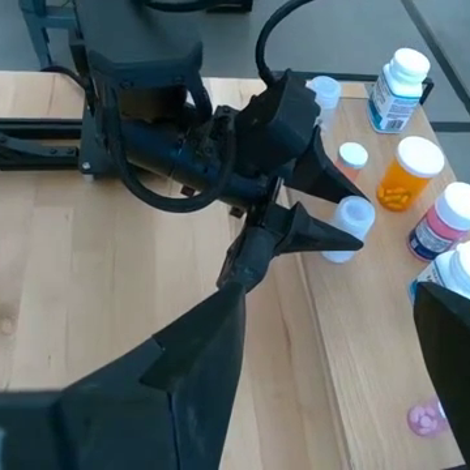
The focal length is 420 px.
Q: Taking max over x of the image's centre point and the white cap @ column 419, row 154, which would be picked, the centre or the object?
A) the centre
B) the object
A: B
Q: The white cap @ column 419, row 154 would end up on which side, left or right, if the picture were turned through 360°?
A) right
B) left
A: A
